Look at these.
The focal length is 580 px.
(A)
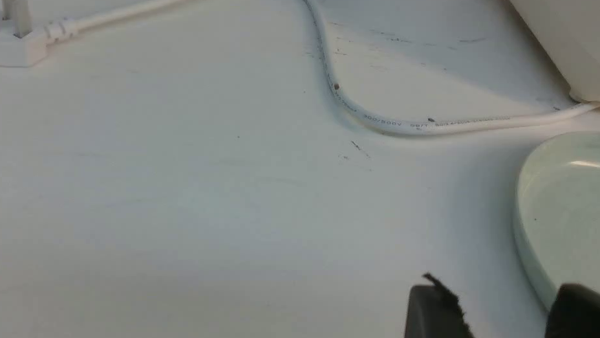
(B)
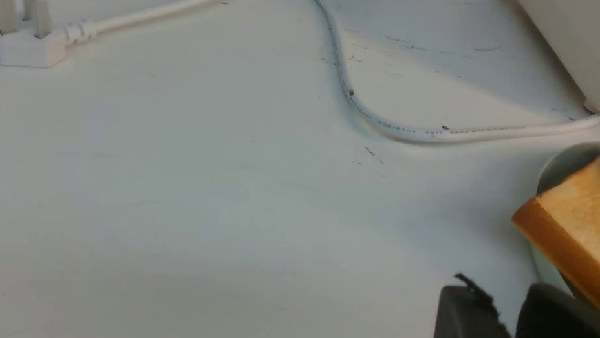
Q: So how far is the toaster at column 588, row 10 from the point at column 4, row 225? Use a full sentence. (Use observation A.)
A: Between the toaster at column 588, row 10 and the point at column 4, row 225, the distance is 365 mm.
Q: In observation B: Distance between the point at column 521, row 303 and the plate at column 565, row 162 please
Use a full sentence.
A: From the point at column 521, row 303 to the plate at column 565, row 162 it is 103 mm.
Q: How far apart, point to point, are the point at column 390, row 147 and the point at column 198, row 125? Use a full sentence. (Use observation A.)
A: The vector from the point at column 390, row 147 to the point at column 198, row 125 has a length of 108 mm.
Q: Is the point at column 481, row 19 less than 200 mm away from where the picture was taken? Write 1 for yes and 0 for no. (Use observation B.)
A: 0
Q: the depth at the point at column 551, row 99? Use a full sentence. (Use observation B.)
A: The point at column 551, row 99 sits 415 mm from the camera.
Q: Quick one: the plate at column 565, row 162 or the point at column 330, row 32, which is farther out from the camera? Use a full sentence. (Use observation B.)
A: Given the point at column 330, row 32 and the plate at column 565, row 162, the farther one from the lens is the point at column 330, row 32.
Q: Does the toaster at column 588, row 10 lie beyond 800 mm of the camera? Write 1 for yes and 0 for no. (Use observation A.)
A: 0
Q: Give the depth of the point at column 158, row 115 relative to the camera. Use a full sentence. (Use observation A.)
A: The range from the camera to the point at column 158, row 115 is 300 mm.
